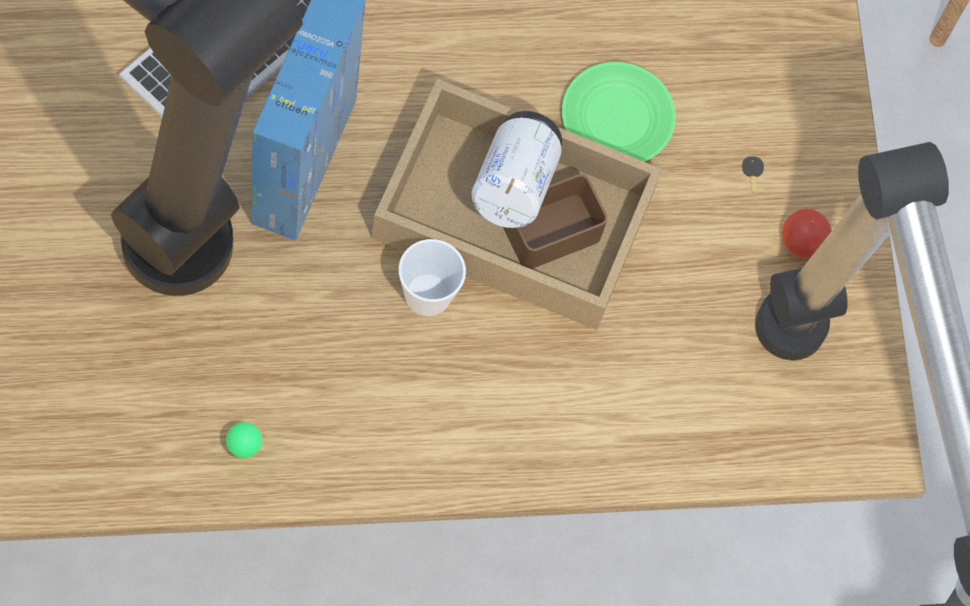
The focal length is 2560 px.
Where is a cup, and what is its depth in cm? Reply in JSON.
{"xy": [431, 276], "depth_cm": 314.3}
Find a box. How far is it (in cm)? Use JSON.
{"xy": [305, 114], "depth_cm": 291.2}
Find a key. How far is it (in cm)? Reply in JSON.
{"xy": [752, 170], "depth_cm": 323.3}
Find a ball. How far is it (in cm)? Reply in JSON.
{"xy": [244, 440], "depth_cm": 300.8}
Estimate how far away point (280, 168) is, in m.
2.963
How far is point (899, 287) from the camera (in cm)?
404.5
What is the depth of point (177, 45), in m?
2.419
